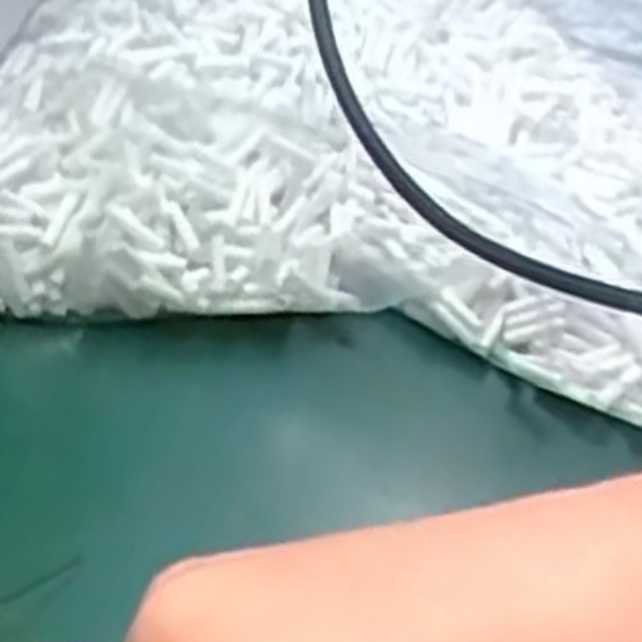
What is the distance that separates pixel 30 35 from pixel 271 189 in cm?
12.2

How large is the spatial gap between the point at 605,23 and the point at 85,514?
320 millimetres

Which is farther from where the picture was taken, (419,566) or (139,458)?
(139,458)

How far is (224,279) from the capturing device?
44.5cm

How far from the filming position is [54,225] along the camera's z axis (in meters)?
0.441

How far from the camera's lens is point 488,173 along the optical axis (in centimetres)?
48.4

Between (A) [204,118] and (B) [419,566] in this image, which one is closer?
(B) [419,566]

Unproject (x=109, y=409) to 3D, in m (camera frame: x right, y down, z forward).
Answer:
(-0.070, 0.030, 0.427)

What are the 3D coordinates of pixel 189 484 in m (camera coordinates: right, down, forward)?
(-0.042, 0.052, 0.406)

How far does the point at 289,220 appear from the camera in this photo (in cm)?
46.9

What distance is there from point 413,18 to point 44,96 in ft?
0.580

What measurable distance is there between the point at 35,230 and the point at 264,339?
8.7 cm

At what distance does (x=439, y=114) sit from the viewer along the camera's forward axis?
0.516 m

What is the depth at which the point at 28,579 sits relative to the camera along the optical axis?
37.2 cm

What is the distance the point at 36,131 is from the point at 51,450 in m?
0.122

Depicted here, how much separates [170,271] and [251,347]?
0.040m

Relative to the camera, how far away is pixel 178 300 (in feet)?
1.454

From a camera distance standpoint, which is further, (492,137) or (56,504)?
(492,137)

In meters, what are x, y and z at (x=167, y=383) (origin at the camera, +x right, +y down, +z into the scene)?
(-0.053, 0.021, 0.437)

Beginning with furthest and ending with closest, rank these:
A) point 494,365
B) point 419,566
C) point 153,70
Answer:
point 153,70 → point 494,365 → point 419,566

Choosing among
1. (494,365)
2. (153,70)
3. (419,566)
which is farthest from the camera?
(153,70)

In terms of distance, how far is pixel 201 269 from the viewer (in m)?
0.448

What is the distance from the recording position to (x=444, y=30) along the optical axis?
54.9 cm
